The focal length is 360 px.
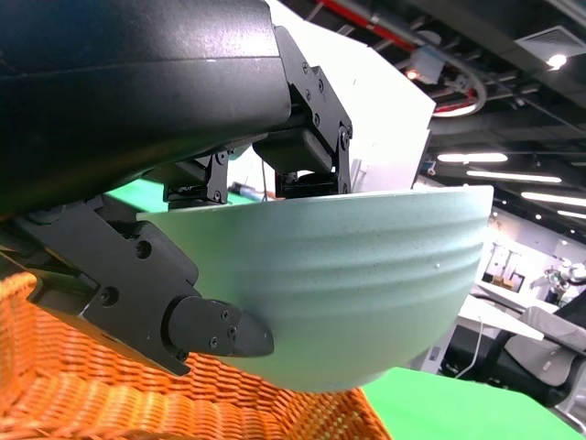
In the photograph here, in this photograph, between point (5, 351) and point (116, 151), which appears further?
point (5, 351)

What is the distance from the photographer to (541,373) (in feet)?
4.631

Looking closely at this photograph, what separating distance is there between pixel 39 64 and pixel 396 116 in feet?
7.109

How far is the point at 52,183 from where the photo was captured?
0.233ft

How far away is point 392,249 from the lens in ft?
0.470

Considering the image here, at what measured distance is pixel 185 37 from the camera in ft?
0.263

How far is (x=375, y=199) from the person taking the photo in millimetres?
140

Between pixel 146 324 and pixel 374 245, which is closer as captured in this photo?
pixel 146 324

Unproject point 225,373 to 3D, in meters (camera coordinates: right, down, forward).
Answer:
(-0.071, 0.147, 0.343)

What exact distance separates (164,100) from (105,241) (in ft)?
0.130

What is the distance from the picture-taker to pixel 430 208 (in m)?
0.143

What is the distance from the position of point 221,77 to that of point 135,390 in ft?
1.035

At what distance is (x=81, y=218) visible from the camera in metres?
0.085

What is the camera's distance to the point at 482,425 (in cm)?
46.6

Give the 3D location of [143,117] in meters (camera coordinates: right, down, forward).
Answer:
(-0.033, -0.022, 0.076)

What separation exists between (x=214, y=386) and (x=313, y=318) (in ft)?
0.774

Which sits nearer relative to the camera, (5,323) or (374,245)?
(374,245)

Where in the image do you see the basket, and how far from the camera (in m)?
[138, 403], 0.298 m
